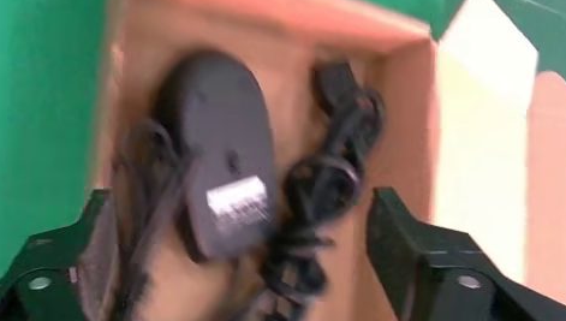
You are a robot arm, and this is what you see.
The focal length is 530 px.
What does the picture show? A blurry view from above of an open cardboard box on a green surface, with a black mouse-like object and bundled black cable inside and gripper fingers at the lower edges.
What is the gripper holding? Nothing that can be seen
what depth is the mouse @ (220, 144) at
[cm] Answer in a sentence. Relative to the camera, the mouse @ (220, 144) sits at a depth of 25.7 cm.
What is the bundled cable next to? The bundled cable is next to a black, rounded object with a white label.
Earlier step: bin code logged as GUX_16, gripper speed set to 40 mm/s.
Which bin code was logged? The logged bin code was GUX_16.
